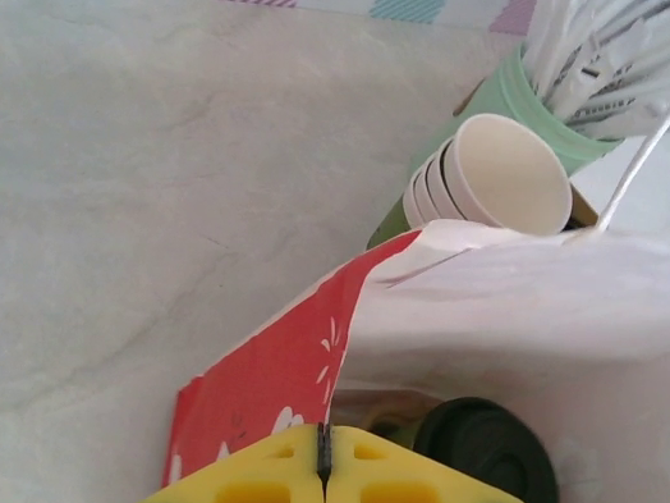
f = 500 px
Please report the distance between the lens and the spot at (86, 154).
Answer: around 37.4 centimetres
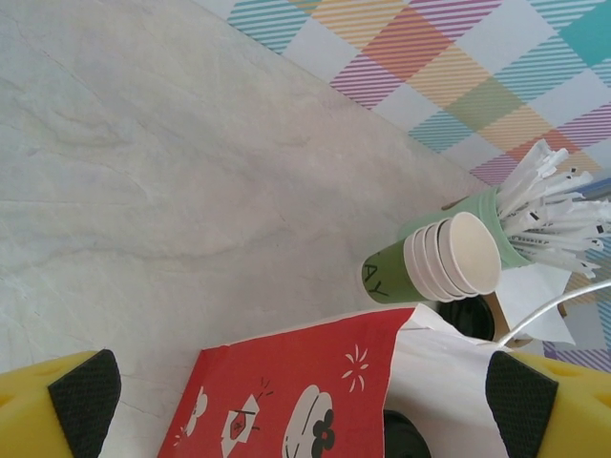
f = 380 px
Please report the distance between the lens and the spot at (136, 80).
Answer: around 40.9 centimetres
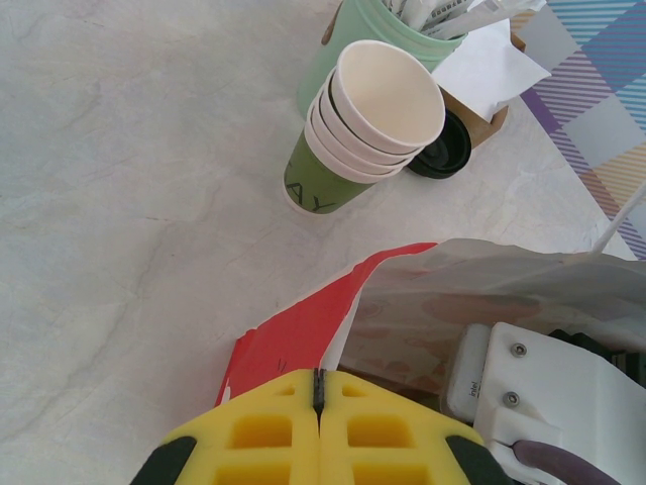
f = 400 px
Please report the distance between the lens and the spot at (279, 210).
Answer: around 38.7 centimetres
